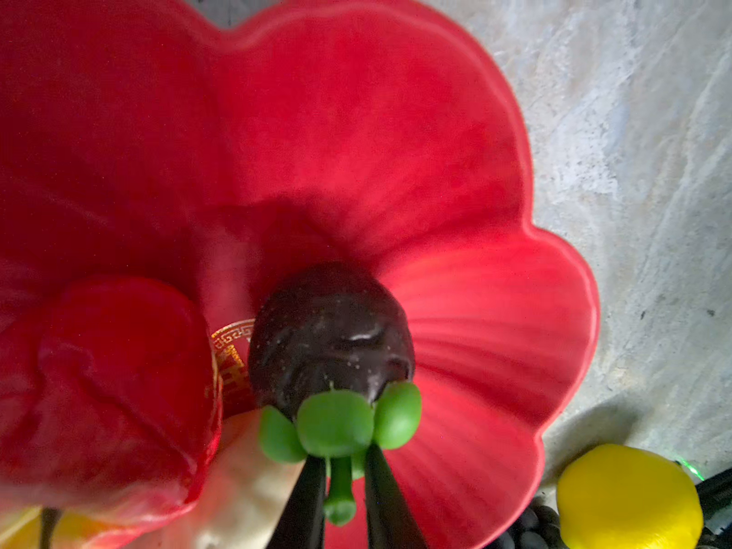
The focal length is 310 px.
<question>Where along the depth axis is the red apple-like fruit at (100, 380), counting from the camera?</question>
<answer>6.7 centimetres.</answer>
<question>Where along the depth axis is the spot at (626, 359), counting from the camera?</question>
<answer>21.8 centimetres.</answer>
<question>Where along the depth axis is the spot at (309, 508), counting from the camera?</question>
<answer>6.6 centimetres.</answer>
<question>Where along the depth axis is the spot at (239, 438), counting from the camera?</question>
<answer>11.3 centimetres.</answer>
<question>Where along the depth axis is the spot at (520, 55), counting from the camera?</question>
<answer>12.6 centimetres.</answer>
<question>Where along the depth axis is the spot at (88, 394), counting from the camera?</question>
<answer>6.4 centimetres.</answer>
